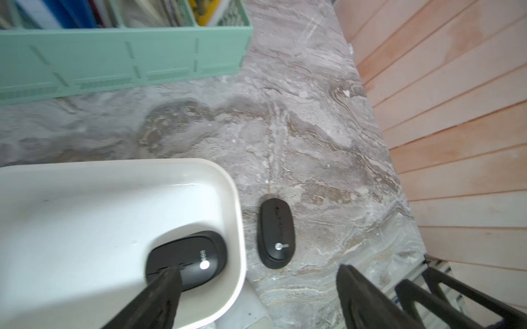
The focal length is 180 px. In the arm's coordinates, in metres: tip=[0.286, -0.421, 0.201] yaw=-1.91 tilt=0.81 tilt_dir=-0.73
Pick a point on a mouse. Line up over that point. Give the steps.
Mouse: at (277, 244)
Spot straight below the gripper: (213, 242)
Offset right in the image ≈ 0.093 m
Offset up in the image ≈ -0.008 m
Image right, in the arm's axes = (cos(yaw), sin(yaw)) = (cos(-1.91), sin(-1.91)) = (-0.333, -0.943)
Image up, in the arm's axes = (-sin(yaw), cos(yaw)) = (0.943, -0.333)
Move = offset right × image right + offset up × image up = 0.093 × (-0.333, -0.943) + (-0.008) × (0.943, -0.333) = (-0.039, -0.085) m
New position = tip + move = (0.286, -0.421) + (-0.039, -0.085) = (0.247, -0.506) m
Distance to move = √((-0.039)² + (-0.085)²) = 0.094 m
Lined up already (within 0.02 m)? 0.094 ≥ 0.02, so no
